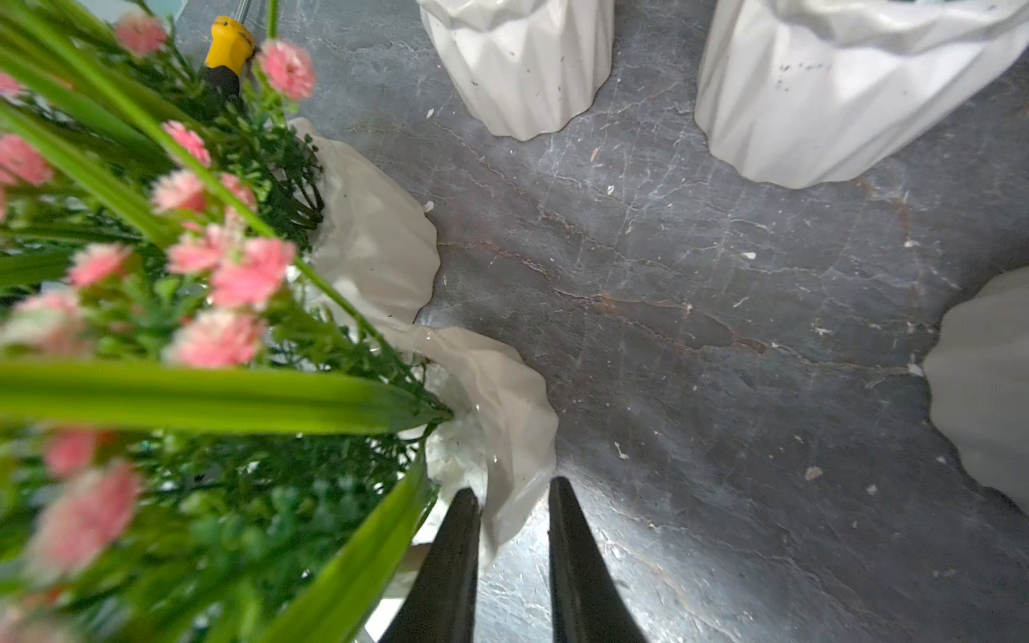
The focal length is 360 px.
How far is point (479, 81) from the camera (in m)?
0.167
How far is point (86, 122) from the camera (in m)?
0.074
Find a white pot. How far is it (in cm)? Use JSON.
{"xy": [523, 52], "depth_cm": 15.0}
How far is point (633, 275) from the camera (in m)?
0.180
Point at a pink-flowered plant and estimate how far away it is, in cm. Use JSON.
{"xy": [284, 61], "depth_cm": 7.8}
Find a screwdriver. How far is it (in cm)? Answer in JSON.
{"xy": [230, 52], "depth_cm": 27.3}
